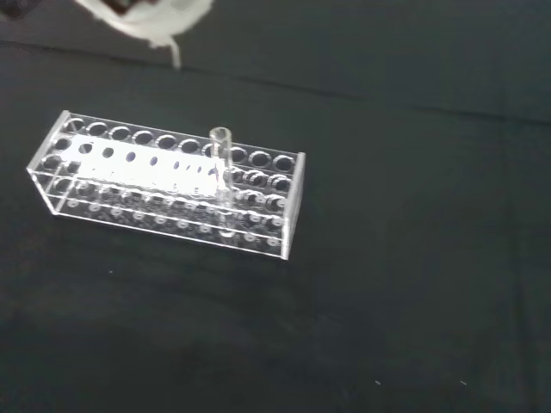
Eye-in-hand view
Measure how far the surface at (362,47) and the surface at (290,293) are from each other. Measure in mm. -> 399 mm or so.
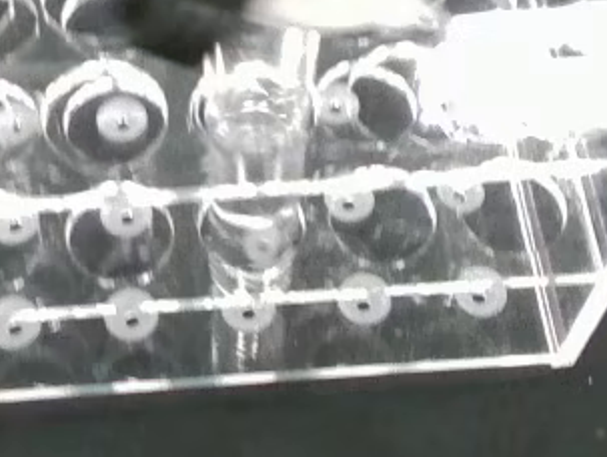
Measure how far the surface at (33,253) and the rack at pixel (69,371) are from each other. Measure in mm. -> 30 mm or so.
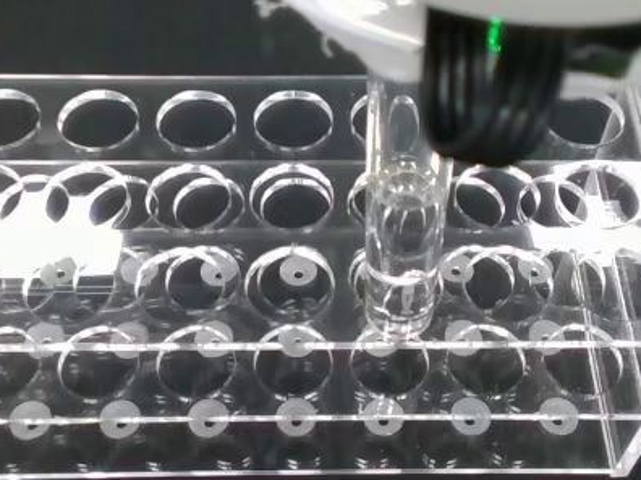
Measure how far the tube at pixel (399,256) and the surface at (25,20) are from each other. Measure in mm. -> 222 mm or so.
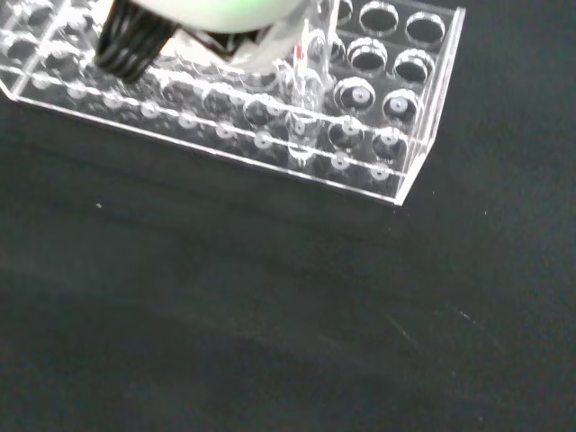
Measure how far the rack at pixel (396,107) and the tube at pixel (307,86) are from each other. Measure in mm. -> 83 mm or so.
